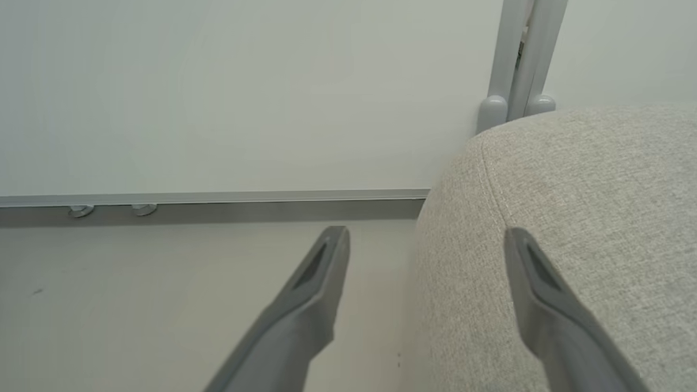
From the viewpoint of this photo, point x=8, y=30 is 0.528 m away.
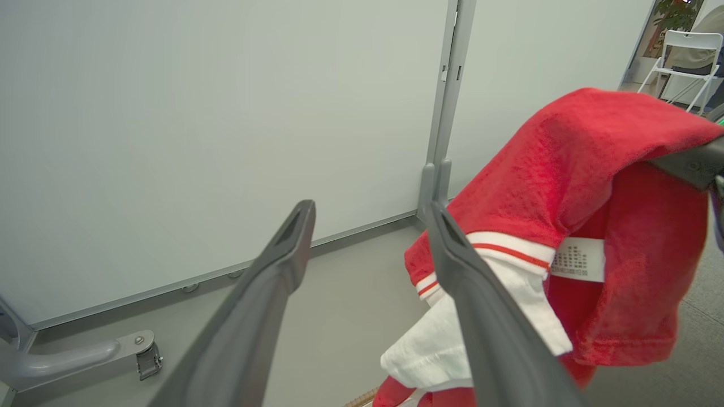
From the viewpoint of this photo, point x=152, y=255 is 0.566 m away.
